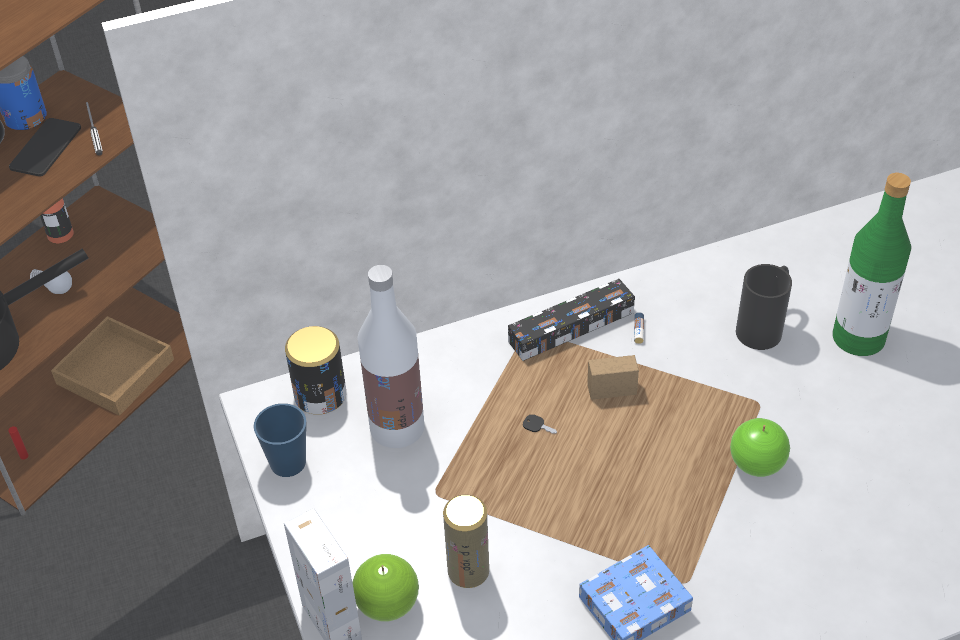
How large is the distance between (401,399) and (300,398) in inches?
6.88

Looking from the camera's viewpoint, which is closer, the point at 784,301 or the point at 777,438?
the point at 777,438

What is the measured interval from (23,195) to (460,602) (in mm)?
1210

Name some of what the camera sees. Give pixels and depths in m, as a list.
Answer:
- bottle (874, 275): 1.890 m

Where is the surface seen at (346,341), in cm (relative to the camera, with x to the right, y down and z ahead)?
(-22.9, 3.7, 240.6)

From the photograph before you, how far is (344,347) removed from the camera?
2.42 m

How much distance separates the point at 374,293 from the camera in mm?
1731

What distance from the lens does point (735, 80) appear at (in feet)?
7.62

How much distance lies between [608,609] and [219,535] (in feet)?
3.93

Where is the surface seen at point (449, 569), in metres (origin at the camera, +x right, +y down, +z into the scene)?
(-0.038, 0.312, 1.750)

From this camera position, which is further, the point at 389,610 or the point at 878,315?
the point at 878,315

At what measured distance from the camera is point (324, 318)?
2.35 m

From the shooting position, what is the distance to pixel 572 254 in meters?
2.47

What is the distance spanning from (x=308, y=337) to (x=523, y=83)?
0.55 m

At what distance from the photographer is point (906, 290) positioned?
209.3 centimetres

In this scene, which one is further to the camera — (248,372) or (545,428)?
(248,372)

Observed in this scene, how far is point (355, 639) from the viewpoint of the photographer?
1.71 metres

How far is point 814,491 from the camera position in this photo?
1.85m
